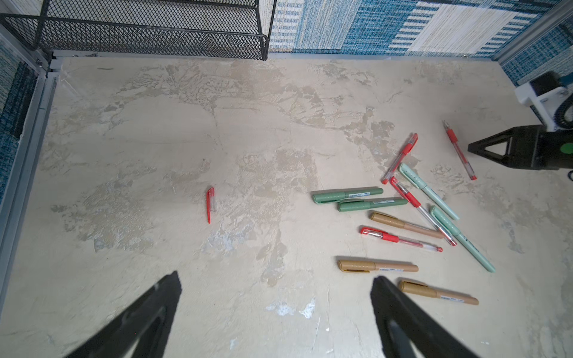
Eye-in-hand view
the green markers seen at (347, 195) to pixel (298, 312) dist:
7 inches
larger camera distance the green markers seen at (347, 195) or pixel (513, 170):
pixel (513, 170)
nearer the camera, pixel (268, 232) or pixel (296, 66):
pixel (268, 232)
pixel (450, 173) depth (from camera):
17 inches
distance from camera to pixel (177, 209):
12 inches
dist pixel (513, 170) to pixel (177, 209):
28 inches
